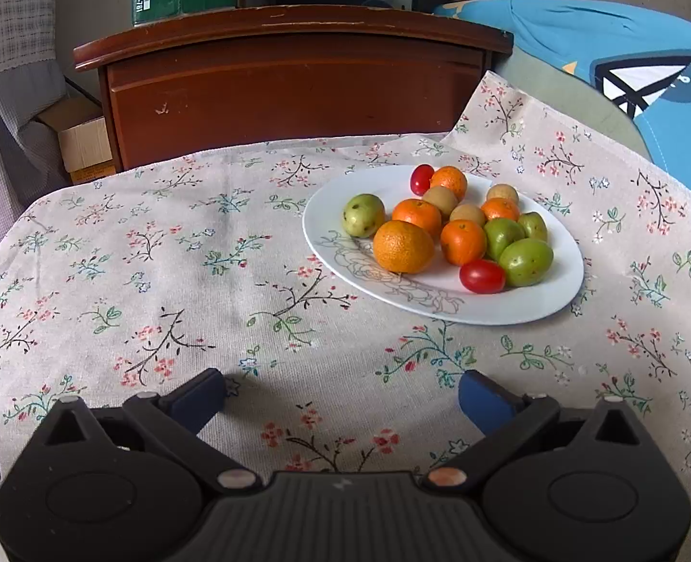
What's the range from the camera to point [304, 415]? -> About 14.4cm
How far away does point [93, 99] sit from the point where this was shot? -> About 57.2cm
From where this photo was taken, how far away is point [493, 444]? -> About 6.6cm
